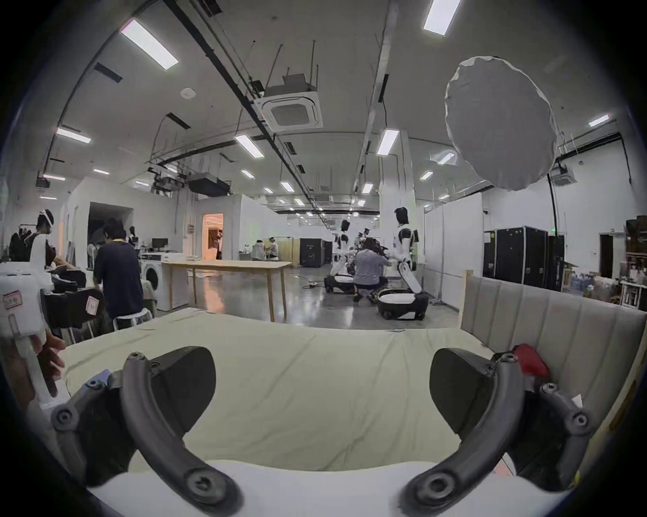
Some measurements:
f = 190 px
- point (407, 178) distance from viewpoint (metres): 5.5
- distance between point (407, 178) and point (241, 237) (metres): 6.4
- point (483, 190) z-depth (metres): 5.7
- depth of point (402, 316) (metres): 2.3
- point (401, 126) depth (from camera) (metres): 4.9
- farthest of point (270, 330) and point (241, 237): point (241, 237)
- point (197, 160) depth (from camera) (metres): 6.2
